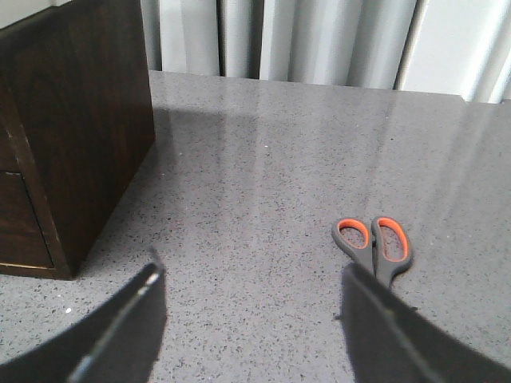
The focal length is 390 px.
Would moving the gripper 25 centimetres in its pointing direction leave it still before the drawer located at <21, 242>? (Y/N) N
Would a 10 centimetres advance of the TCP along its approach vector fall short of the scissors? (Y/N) Y
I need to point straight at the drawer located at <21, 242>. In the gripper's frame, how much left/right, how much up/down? 19.0 centimetres to the left; 8.7 centimetres down
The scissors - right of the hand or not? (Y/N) Y
